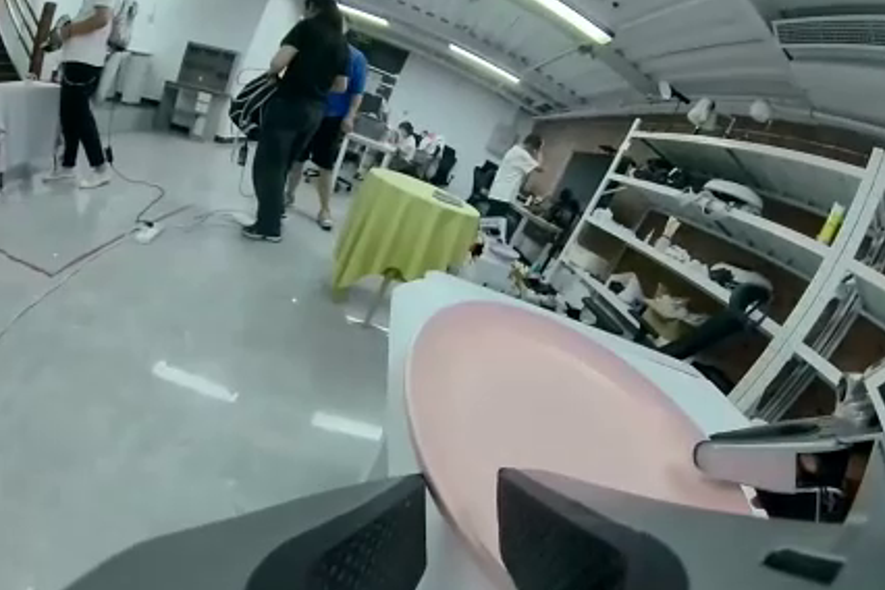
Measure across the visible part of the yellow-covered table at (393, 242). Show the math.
True span ≈ 57.9 cm
Edges: (344, 222), (455, 269)
Span in the image = √((455 − 344)² + (269 − 222)²) = 121 px
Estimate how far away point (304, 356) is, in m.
1.266
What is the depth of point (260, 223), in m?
1.822
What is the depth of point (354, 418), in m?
1.123
